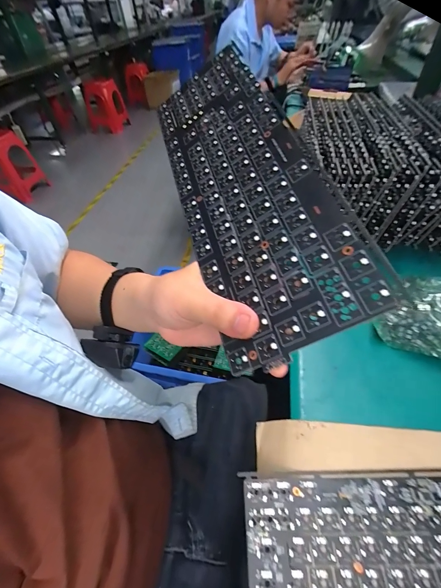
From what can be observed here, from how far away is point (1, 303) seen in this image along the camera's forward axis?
20.0 centimetres

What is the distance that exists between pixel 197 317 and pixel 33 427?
0.148m

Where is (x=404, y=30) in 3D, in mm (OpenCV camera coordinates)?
(857, -1229, 1277)

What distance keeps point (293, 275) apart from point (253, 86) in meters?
0.216

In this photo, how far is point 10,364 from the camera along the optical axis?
191mm

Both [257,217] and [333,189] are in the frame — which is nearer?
[257,217]

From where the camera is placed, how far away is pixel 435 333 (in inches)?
11.97

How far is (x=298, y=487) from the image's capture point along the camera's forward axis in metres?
0.249

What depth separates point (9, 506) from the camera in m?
0.185

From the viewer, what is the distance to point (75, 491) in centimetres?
22.9

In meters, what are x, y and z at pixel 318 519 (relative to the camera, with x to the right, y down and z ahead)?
(0.084, 0.192, 0.233)

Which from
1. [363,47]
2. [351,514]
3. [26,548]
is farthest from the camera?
[363,47]

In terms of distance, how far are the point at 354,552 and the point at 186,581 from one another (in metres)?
0.216

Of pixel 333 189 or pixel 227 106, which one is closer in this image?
pixel 227 106

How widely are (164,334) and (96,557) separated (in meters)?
0.185

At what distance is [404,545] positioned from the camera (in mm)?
219

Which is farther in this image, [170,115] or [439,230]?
[439,230]

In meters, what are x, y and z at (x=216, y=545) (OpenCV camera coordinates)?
(-0.005, 0.322, 0.351)

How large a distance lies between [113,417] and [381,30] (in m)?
1.499

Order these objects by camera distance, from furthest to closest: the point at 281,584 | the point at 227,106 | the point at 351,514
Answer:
the point at 227,106
the point at 351,514
the point at 281,584

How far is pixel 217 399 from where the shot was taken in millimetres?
465

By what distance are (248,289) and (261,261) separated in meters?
0.024

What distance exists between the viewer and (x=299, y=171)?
21.9cm
